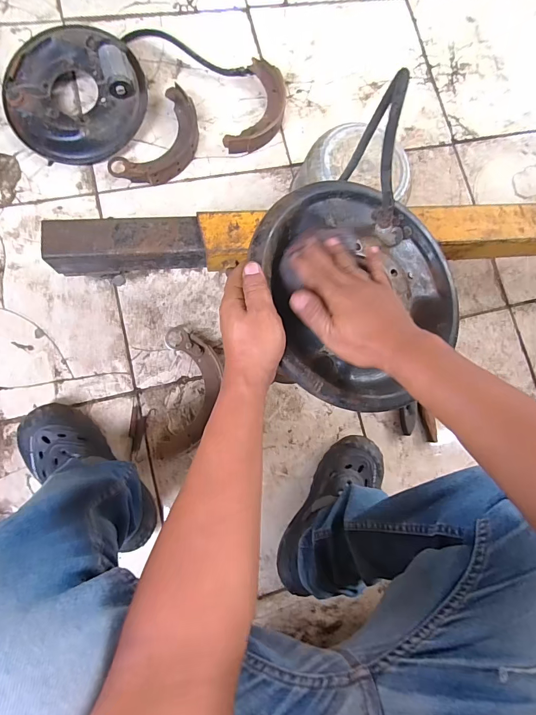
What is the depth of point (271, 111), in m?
0.75
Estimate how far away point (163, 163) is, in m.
0.71
